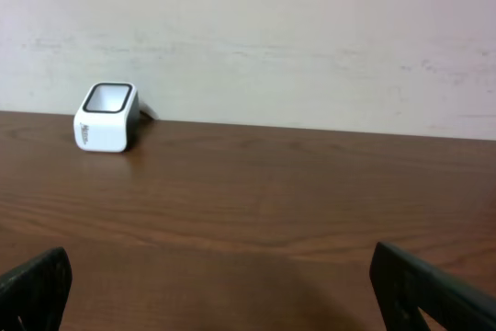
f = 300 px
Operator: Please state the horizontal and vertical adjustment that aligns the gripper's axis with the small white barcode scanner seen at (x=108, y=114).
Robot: 0.173 metres left / 0.054 metres down
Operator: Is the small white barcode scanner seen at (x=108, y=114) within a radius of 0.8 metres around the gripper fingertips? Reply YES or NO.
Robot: YES
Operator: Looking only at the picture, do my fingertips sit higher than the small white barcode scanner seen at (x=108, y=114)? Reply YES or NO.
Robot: NO
